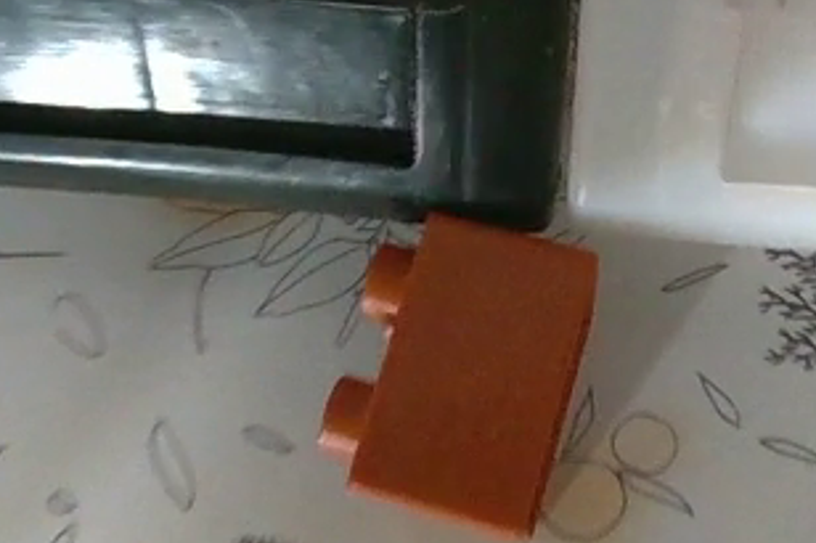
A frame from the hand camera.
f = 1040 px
Which side of the photo is the black tray near [27, 43] on, right or left? -> left
Which way must the camera pan, right or left, for the black tray near [27, 43] to leave the frame without ever passing the middle? -> right
